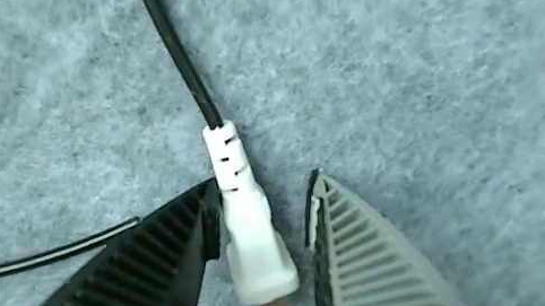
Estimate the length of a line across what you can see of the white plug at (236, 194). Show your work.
Physical span ≈ 4.4 cm
Edge pixels: (215, 129), (272, 300)
Apparent span = √((272 - 215)² + (300 - 129)²) = 180 px
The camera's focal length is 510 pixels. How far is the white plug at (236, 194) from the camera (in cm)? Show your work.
Depth = focal length × physical span / apparent span = 510 × 4.4 / 180 = 12.5 cm
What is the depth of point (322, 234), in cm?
10.4
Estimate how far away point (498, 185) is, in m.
0.12
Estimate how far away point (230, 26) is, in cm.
10.9
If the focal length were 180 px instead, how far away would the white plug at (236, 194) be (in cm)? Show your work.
Depth = focal length × physical span / apparent span = 180 × 4.4 / 180 = 4.4 cm
